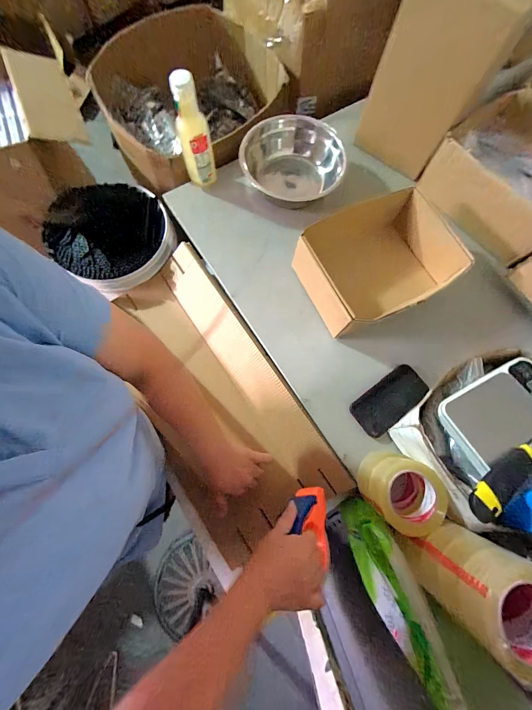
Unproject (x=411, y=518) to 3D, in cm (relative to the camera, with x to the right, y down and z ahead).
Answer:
(24.3, 27.2, 43.2)

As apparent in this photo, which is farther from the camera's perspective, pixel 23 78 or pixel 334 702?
pixel 23 78

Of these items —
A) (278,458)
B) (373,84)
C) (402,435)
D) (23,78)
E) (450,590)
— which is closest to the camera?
(450,590)

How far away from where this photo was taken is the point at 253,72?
81.9cm

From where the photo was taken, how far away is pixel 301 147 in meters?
0.700

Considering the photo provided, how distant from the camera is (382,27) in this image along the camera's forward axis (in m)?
0.626

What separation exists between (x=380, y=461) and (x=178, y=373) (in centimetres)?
38.6

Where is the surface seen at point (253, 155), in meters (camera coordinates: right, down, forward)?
(-0.032, -0.512, 0.666)

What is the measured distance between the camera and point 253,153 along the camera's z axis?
2.174ft

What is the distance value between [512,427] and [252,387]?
0.467m

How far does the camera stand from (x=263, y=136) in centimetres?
63.5

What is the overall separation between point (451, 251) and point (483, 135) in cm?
36.1

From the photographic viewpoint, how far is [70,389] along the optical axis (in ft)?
0.792

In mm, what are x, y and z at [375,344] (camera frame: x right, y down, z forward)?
(236, -22, 561)

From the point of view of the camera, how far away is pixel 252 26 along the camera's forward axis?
0.756 meters

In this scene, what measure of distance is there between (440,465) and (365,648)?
44.6cm

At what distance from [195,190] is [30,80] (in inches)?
28.99

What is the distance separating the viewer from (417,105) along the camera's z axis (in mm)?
652

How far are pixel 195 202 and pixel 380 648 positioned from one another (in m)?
1.067

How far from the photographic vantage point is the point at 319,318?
563 millimetres

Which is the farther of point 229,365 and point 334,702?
point 229,365

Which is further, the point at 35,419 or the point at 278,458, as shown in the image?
the point at 278,458

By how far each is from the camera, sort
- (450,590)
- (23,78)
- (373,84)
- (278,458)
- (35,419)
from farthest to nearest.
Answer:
1. (23,78)
2. (373,84)
3. (278,458)
4. (450,590)
5. (35,419)
